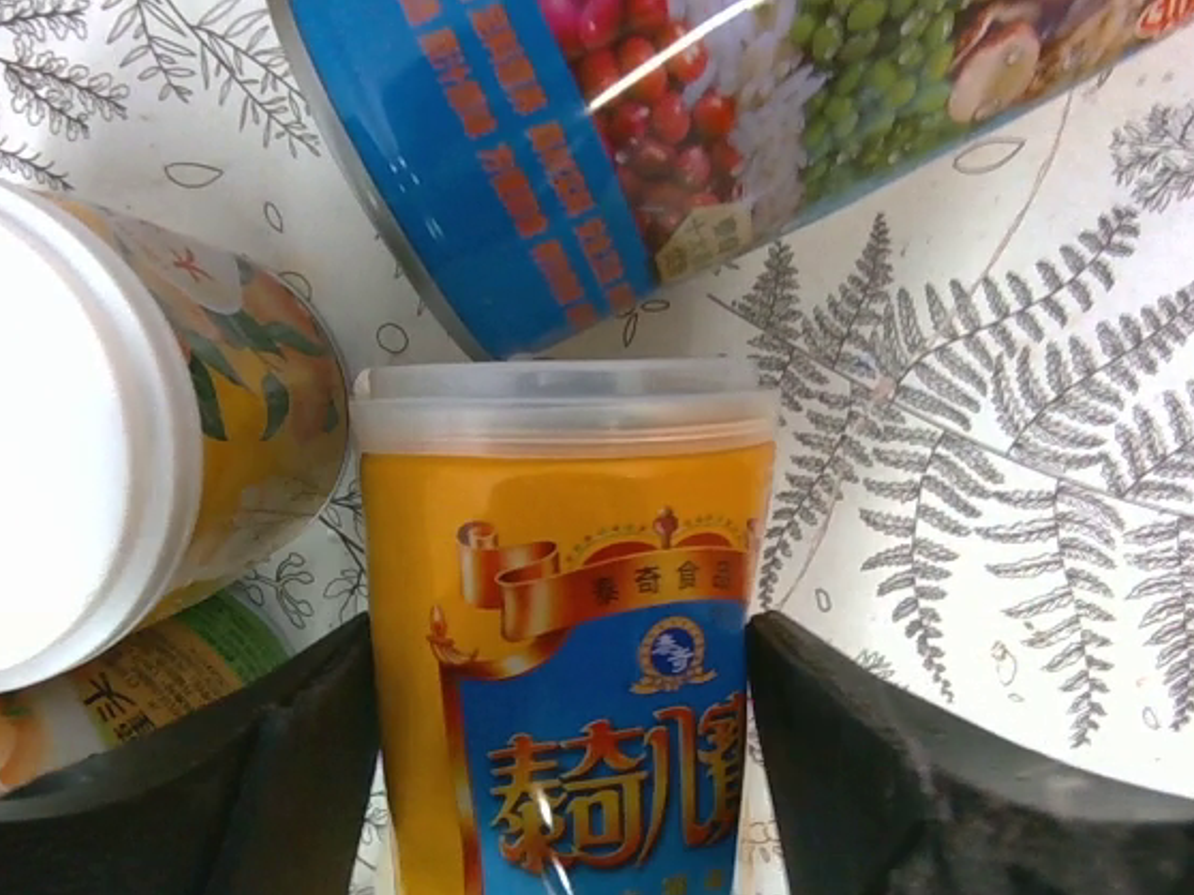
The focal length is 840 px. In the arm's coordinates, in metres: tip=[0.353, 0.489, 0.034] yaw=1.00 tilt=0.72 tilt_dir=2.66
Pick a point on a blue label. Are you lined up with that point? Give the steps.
Blue label: at (568, 703)
Spot straight below the gripper: (571, 623)
Offset right in the picture: about 0.003 m
Offset up in the picture: about 0.002 m
Picture right, in the arm's axes = (cos(yaw), sin(yaw)) = (cos(1.00), sin(1.00)) = (0.540, 0.841)
Picture up, in the arm's axes = (-sin(yaw), cos(yaw)) = (-0.841, 0.540)
Move = offset right * picture right + offset up * picture up = 0.003 * (0.540, 0.841) + 0.002 * (-0.841, 0.540) = (0.000, 0.004) m
Goal = tip + move = (0.353, 0.489) + (0.000, 0.004) = (0.353, 0.493) m
Distance to move = sqrt(0.000^2 + 0.004^2) = 0.004 m
Lined up (within 0.02 m)? 0.004 < 0.02, so yes
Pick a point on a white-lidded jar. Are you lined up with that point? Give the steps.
White-lidded jar: at (33, 425)
Spot straight below the gripper: (571, 623)
Offset right in the picture: about -0.058 m
Offset up in the picture: about 0.039 m
Picture right, in the arm's axes = (cos(yaw), sin(yaw)) = (cos(1.00), sin(1.00)) = (0.540, 0.841)
Picture up, in the arm's axes = (-sin(yaw), cos(yaw)) = (-0.841, 0.540)
Move = offset right * picture right + offset up * picture up = -0.058 * (0.540, 0.841) + 0.039 * (-0.841, 0.540) = (-0.064, -0.028) m
Goal = tip + move = (0.353, 0.489) + (-0.064, -0.028) = (0.289, 0.461) m
Distance to move = sqrt((-0.064)^2 + (-0.028)^2) = 0.070 m
Lined up (within 0.02 m)? 0.070 >= 0.02, so no
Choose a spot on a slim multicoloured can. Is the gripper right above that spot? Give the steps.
Slim multicoloured can: at (696, 125)
Spot straight below the gripper: (571, 623)
Offset right in the picture: about 0.019 m
Offset up in the picture: about 0.073 m
Picture right, in the arm's axes = (cos(yaw), sin(yaw)) = (cos(1.00), sin(1.00)) = (0.540, 0.841)
Picture up, in the arm's axes = (-sin(yaw), cos(yaw)) = (-0.841, 0.540)
Move = offset right * picture right + offset up * picture up = 0.019 * (0.540, 0.841) + 0.073 * (-0.841, 0.540) = (-0.051, 0.055) m
Goal = tip + move = (0.353, 0.489) + (-0.051, 0.055) = (0.302, 0.544) m
Distance to move = sqrt((-0.051)^2 + 0.055^2) = 0.075 m
Lined up (within 0.02 m)? 0.075 >= 0.02, so no
